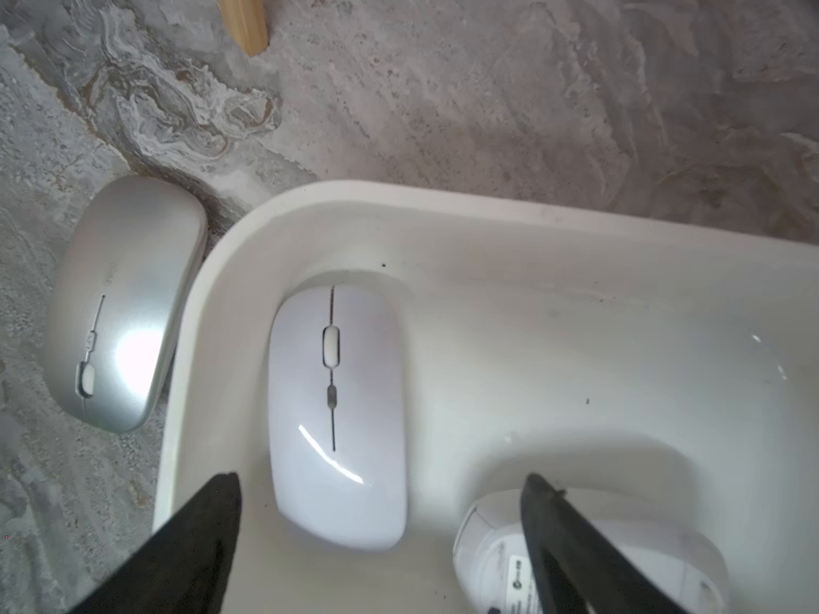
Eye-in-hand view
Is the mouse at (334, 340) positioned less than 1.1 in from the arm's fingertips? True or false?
false
